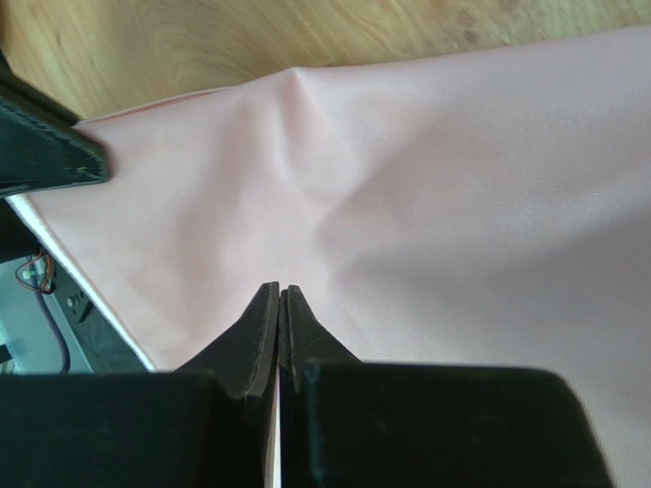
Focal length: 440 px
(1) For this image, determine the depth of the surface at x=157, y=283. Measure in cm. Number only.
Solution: 17.5
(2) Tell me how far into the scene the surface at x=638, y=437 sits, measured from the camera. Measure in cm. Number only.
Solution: 12.5
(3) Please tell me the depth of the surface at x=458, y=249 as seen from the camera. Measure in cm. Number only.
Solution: 14.0
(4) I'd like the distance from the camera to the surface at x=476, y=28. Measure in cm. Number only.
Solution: 11.8
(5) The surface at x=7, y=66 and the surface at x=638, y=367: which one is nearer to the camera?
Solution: surface at x=638, y=367
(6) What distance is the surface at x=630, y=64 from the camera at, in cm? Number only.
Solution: 10.2
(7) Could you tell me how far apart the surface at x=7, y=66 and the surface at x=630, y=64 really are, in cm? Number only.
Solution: 41.7
